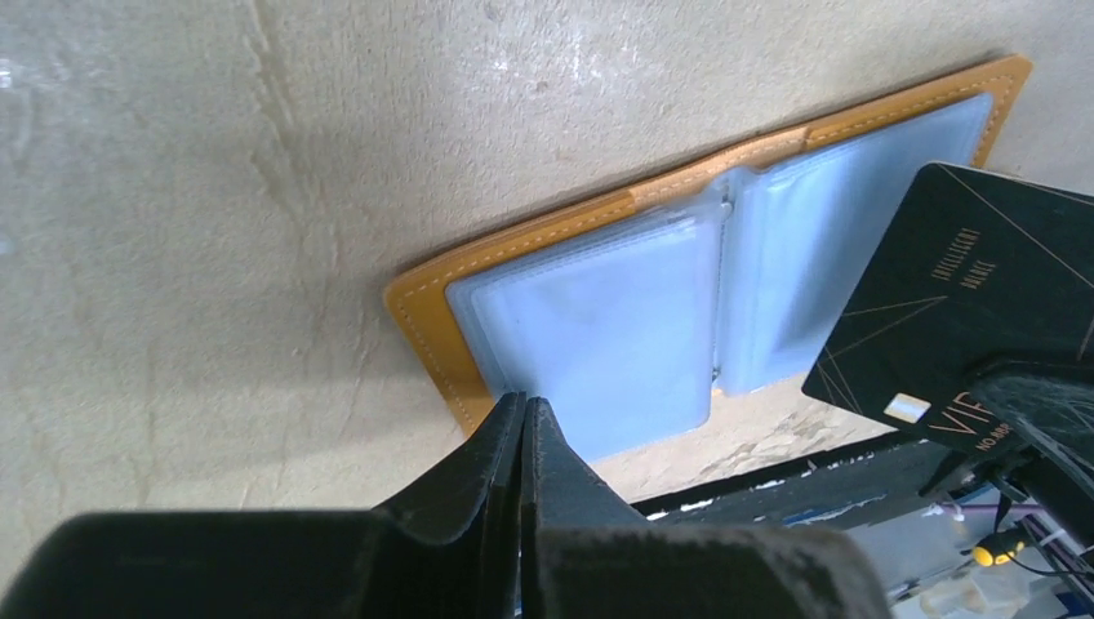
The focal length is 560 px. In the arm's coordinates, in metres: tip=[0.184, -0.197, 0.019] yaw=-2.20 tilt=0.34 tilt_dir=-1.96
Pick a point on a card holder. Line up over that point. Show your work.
Card holder: pixel (689, 295)
Spot straight below the gripper: (513, 372)
Offset right in the picture ~ 0.045 m
Offset up in the picture ~ 0.024 m
Picture right, in the arm's axes = (cos(yaw), sin(yaw)) = (cos(-2.20), sin(-2.20)) = (-0.589, -0.808)
Picture up, in the arm's axes = (-sin(yaw), cos(yaw)) = (0.808, -0.589)
Move = offset right * picture right + offset up * picture up = 0.045 * (-0.589, -0.808) + 0.024 * (0.808, -0.589) = (-0.007, -0.050) m
Goal = tip + move = (0.184, -0.197) + (-0.007, -0.050) = (0.177, -0.247) m
Distance to move = sqrt((-0.007)**2 + (-0.050)**2) = 0.050 m
Lined up before the move (within 0.02 m)? 0.050 >= 0.02, so no
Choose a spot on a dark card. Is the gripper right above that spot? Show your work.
Dark card: pixel (974, 293)
Spot straight below the gripper: (513, 372)
Offset right in the picture ~ 0.103 m
Offset up in the picture ~ 0.035 m
Picture right, in the arm's axes = (cos(yaw), sin(yaw)) = (cos(-2.20), sin(-2.20)) = (-0.589, -0.808)
Picture up, in the arm's axes = (-sin(yaw), cos(yaw)) = (0.808, -0.589)
Move = offset right * picture right + offset up * picture up = 0.103 * (-0.589, -0.808) + 0.035 * (0.808, -0.589) = (-0.032, -0.104) m
Goal = tip + move = (0.184, -0.197) + (-0.032, -0.104) = (0.152, -0.301) m
Distance to move = sqrt((-0.032)**2 + (-0.104)**2) = 0.109 m
Lined up (within 0.02 m)? 0.109 >= 0.02, so no
